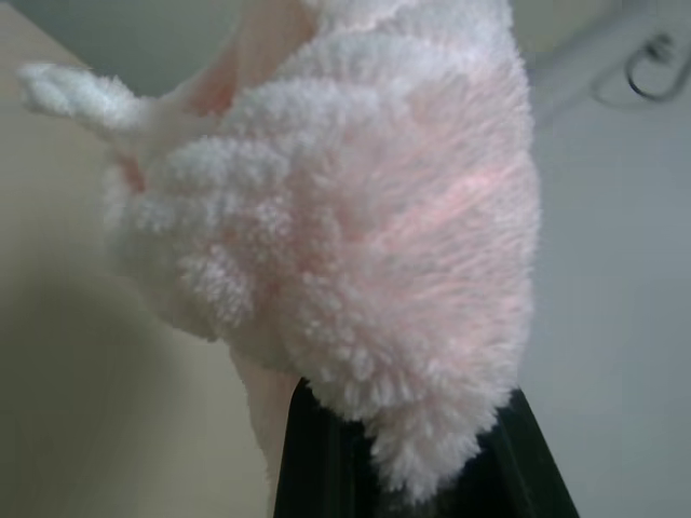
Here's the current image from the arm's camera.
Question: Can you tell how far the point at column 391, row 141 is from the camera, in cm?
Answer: Approx. 6.0 cm.

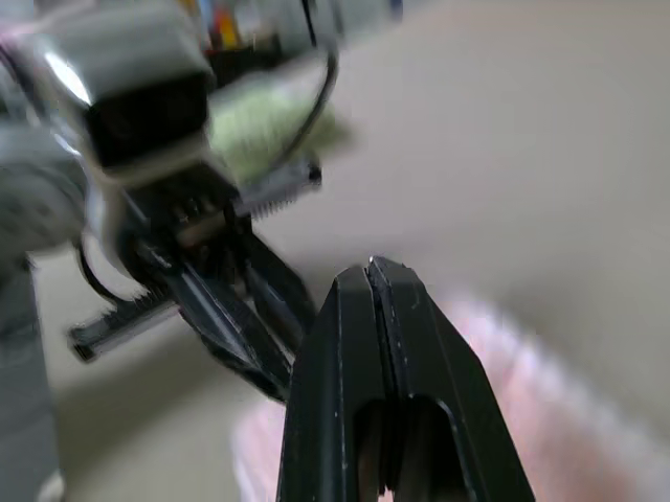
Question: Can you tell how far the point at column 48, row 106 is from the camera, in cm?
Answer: Approx. 11.9 cm.

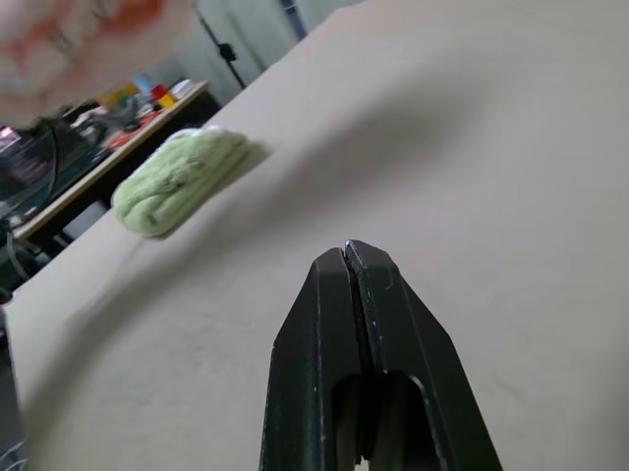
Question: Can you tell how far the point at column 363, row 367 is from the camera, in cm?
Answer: Approx. 6.1 cm.

